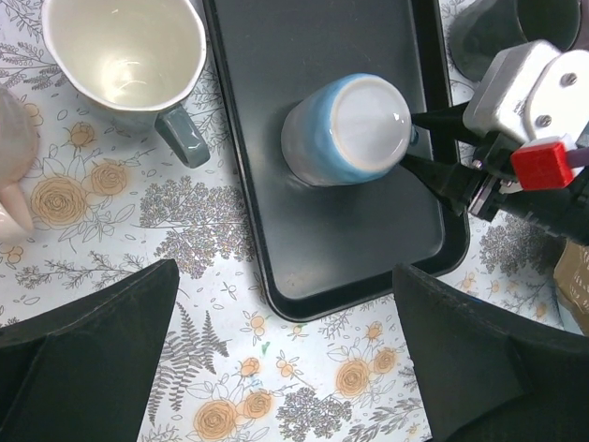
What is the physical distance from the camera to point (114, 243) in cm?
30.1

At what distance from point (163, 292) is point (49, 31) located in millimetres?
154

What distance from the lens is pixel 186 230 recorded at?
322mm

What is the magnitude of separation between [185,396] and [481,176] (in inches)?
11.83

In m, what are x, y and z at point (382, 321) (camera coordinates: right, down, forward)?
(0.096, 0.110, 0.400)

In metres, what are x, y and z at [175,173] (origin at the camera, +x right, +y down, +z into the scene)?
(-0.103, -0.041, 0.316)

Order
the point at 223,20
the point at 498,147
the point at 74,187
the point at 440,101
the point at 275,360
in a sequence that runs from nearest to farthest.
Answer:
the point at 498,147
the point at 74,187
the point at 223,20
the point at 275,360
the point at 440,101

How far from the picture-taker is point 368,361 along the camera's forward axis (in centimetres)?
39.7

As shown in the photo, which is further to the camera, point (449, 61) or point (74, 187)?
point (449, 61)

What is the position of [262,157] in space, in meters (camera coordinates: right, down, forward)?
(-0.030, -0.059, 0.343)

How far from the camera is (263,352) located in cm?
35.3

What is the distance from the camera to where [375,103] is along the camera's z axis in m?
0.282

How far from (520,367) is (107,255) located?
0.304m

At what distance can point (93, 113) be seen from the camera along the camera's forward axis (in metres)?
0.291

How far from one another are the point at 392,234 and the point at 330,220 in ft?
0.252

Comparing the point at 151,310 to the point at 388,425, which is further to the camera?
the point at 388,425

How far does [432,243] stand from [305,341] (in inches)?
7.10

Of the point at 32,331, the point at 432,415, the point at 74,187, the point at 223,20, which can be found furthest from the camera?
the point at 223,20

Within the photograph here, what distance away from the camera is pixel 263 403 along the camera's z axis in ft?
1.165

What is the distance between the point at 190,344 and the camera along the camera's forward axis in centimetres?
32.7

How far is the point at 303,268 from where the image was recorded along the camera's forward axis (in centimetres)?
36.2

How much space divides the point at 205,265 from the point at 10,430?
0.267 m
